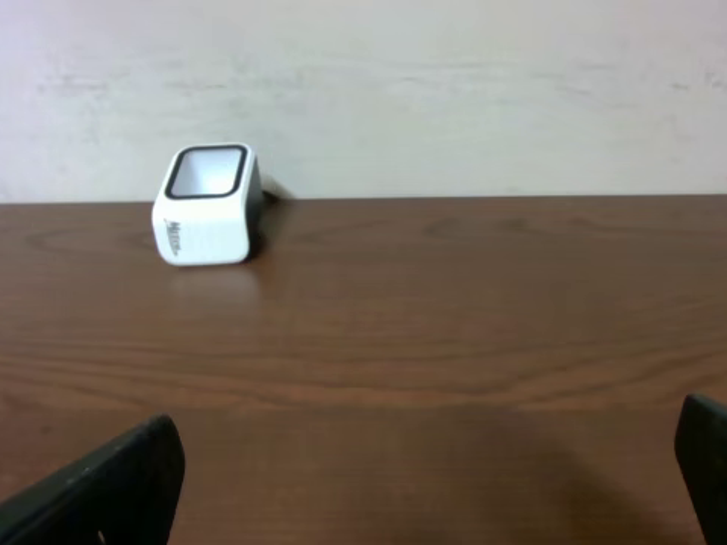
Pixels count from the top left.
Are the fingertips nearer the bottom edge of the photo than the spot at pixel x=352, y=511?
No.

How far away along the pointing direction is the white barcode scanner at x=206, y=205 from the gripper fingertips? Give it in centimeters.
Looking down the gripper's axis, the fingertips are behind the white barcode scanner at x=206, y=205 by 36.9 centimeters.

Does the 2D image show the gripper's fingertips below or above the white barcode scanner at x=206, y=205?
In the 2D image, the gripper's fingertips are below the white barcode scanner at x=206, y=205.

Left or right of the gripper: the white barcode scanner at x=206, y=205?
The white barcode scanner at x=206, y=205 is positioned to the gripper's left.

